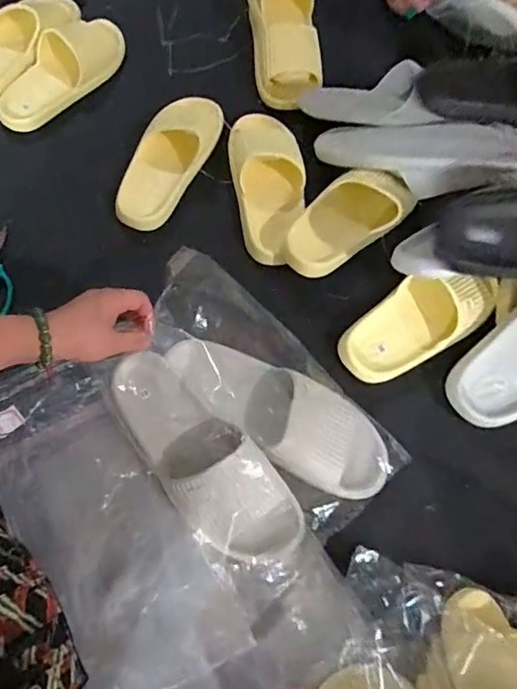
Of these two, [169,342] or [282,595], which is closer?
[282,595]

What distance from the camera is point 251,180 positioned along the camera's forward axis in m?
0.739

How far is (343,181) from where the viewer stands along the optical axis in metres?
0.757

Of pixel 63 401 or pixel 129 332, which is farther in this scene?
pixel 63 401

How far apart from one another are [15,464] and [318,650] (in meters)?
0.389

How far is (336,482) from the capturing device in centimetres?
62.2

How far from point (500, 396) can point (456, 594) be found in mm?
238

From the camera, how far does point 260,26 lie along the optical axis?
84.0cm

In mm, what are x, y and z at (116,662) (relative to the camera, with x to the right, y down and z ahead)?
(-156, 337, 516)

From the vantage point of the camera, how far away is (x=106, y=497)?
575mm

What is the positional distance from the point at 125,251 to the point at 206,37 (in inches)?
17.59

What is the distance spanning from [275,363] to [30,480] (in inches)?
13.18

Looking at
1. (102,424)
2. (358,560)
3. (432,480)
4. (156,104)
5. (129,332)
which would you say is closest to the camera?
(129,332)

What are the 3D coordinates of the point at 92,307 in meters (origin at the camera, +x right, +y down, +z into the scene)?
(-0.165, -0.036, 0.461)

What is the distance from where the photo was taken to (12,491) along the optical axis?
0.550m

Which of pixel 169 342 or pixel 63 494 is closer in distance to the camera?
pixel 63 494

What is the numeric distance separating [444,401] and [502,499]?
0.127 meters

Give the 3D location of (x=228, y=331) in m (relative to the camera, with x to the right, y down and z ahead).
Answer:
(-0.050, -0.017, 0.659)

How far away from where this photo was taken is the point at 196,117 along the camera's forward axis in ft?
2.490

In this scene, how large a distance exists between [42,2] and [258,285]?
0.625 meters

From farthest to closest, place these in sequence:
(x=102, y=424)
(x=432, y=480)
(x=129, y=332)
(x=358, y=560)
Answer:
(x=432, y=480)
(x=102, y=424)
(x=358, y=560)
(x=129, y=332)

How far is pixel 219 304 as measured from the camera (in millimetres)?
653

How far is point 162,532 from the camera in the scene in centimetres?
57.4
